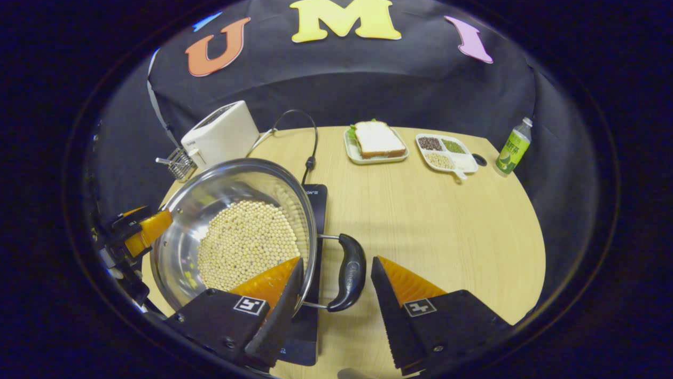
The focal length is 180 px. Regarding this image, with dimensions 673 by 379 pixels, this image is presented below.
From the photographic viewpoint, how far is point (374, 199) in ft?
1.057

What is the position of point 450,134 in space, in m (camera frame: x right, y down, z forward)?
(0.378, -0.211, 0.455)

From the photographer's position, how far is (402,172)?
0.362 m

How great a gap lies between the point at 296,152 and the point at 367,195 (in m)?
0.238

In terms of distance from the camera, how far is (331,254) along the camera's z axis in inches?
10.07

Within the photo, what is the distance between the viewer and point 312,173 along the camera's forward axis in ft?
1.250

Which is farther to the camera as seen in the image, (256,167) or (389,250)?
(389,250)

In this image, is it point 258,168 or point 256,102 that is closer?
point 258,168

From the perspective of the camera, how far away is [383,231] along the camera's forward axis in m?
0.275

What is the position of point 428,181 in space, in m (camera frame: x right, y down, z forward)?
(0.201, -0.021, 0.337)

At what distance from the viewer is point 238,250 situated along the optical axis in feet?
0.662

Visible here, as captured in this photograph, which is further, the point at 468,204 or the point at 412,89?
the point at 412,89

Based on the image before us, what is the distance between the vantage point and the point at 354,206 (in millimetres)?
316

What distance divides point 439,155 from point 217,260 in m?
0.522

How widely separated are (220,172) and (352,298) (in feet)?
0.842

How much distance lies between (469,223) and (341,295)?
29.6 cm

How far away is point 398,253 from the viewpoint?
24.4cm
